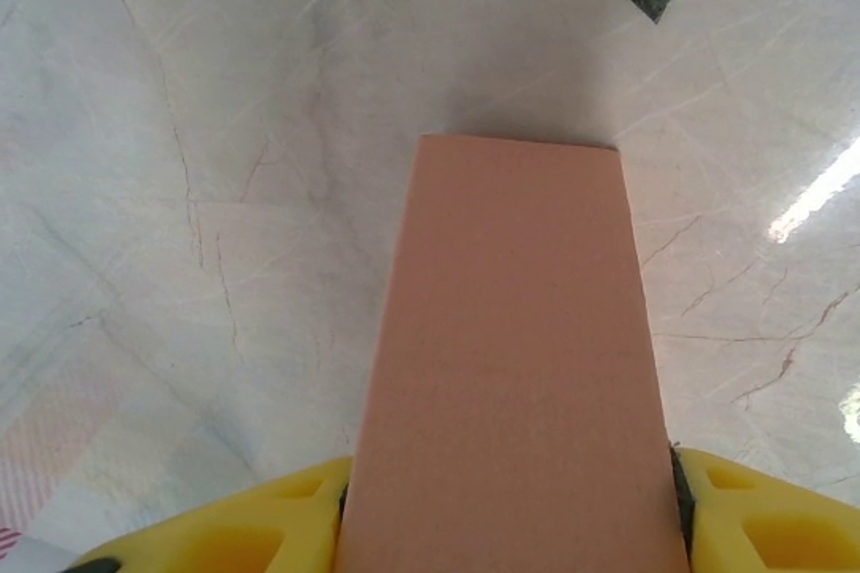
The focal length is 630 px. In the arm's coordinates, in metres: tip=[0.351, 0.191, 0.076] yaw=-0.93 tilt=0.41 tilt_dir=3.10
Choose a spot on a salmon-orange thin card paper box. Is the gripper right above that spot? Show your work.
Salmon-orange thin card paper box: pixel (513, 503)
Going straight down, the gripper lands at: (585, 208)
Offset right in the picture: about 0.003 m
Offset up in the picture: about 0.018 m, ignoring height (the point only appears below the landing spot because of the viewpoint)
Picture right, in the arm's axes = (cos(yaw), sin(yaw)) = (cos(-0.93), sin(-0.93)) = (0.598, -0.802)
Picture up, in the arm's axes = (-sin(yaw), cos(yaw)) = (0.802, 0.598)
Move = offset right * picture right + offset up * picture up = 0.003 * (0.598, -0.802) + 0.018 * (0.802, 0.598) = (0.016, 0.008) m
Target = tip + move = (0.351, 0.191) + (0.016, 0.008) = (0.367, 0.199) m
Distance to move = sqrt(0.016^2 + 0.008^2) = 0.018 m
Lined up (within 0.02 m)? 0.018 < 0.02, so yes
